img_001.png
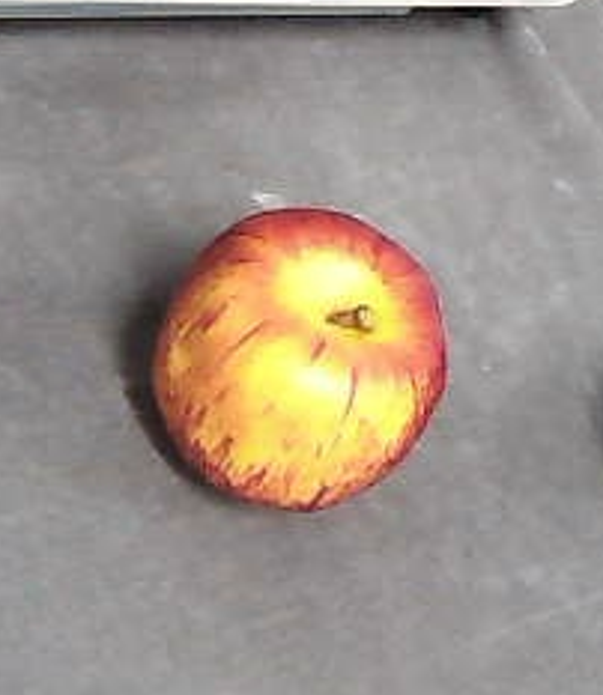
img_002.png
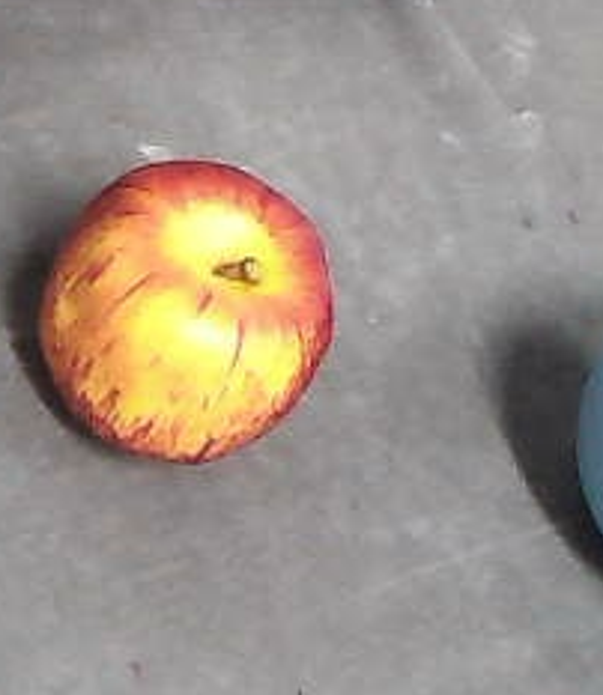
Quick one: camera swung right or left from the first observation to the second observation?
Right
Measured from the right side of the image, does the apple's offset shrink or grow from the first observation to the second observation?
Grow
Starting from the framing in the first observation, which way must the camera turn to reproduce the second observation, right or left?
Right
